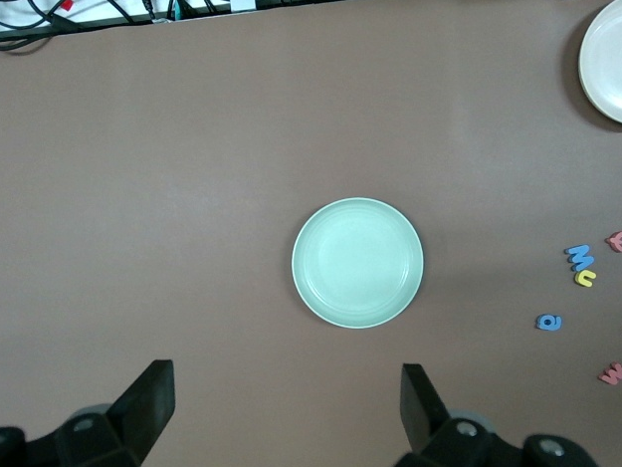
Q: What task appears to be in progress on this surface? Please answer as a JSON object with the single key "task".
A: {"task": "tabletop handling of plates and letter pieces"}
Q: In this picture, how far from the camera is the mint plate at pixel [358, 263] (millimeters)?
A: 602
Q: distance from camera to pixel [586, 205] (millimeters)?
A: 601
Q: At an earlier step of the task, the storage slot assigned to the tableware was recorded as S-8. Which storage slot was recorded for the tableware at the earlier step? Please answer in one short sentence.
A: The recorded storage slot was S-8.
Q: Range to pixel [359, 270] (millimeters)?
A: 602
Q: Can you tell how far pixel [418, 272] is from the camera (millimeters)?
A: 583
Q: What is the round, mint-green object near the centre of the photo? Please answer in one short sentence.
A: It is a plate.
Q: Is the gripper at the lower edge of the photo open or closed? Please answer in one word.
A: Open
